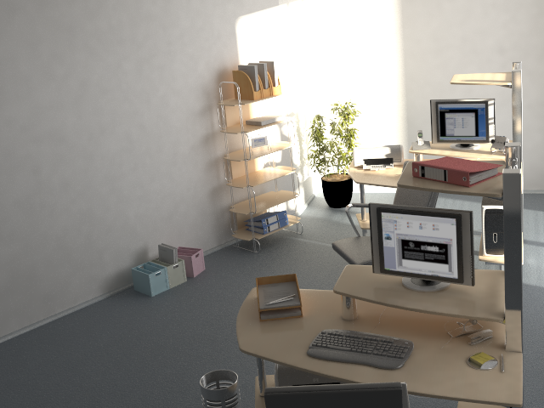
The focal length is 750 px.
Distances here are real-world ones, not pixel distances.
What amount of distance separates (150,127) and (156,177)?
1.44 ft

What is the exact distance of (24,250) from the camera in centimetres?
569

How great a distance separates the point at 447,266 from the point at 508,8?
4.51 m

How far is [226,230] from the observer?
7143mm

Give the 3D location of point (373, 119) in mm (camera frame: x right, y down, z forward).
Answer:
(1093, -911, 8079)

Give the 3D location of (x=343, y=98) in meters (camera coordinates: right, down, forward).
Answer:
(0.78, -1.14, 8.10)

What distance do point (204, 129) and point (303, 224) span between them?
149cm

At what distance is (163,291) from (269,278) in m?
2.26

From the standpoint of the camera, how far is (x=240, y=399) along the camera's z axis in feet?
15.2

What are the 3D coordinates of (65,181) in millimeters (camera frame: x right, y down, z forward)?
(-1602, -176, 5844)

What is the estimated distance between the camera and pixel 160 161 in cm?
646

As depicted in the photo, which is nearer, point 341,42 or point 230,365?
point 230,365

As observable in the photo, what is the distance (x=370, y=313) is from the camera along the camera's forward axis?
12.9ft

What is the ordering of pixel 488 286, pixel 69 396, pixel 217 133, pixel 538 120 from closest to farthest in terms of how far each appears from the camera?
1. pixel 488 286
2. pixel 69 396
3. pixel 217 133
4. pixel 538 120

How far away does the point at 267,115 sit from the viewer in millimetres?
7059

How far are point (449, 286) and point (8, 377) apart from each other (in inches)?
121

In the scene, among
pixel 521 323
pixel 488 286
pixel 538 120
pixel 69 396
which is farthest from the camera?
pixel 538 120

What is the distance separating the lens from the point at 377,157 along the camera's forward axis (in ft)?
21.5

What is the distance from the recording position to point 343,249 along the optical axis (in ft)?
17.5

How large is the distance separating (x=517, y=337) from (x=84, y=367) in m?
2.99

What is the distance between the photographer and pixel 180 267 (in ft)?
20.9

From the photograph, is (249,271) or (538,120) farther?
(538,120)

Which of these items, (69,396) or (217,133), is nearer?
(69,396)
